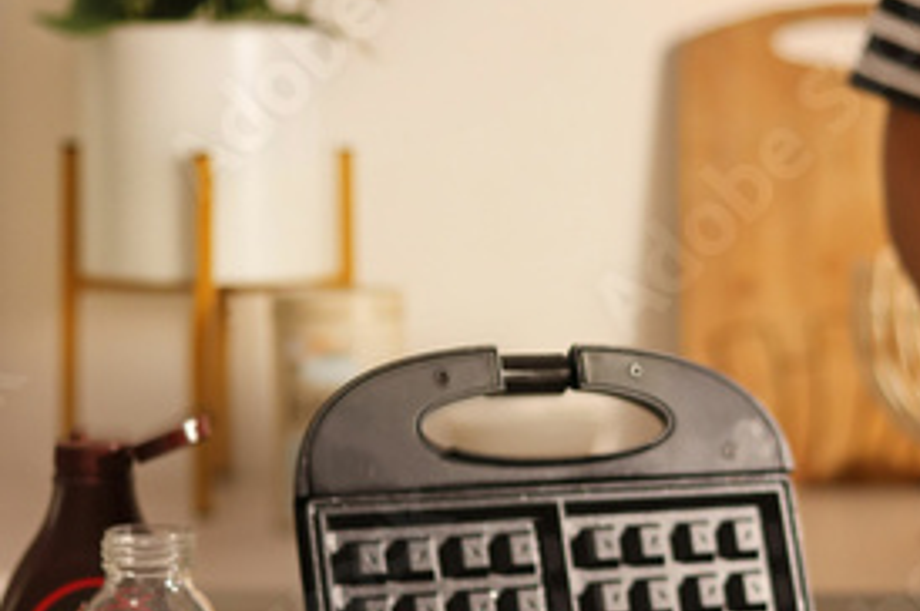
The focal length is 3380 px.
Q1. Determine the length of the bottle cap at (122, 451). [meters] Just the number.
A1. 0.07

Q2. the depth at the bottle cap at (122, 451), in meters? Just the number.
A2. 1.55

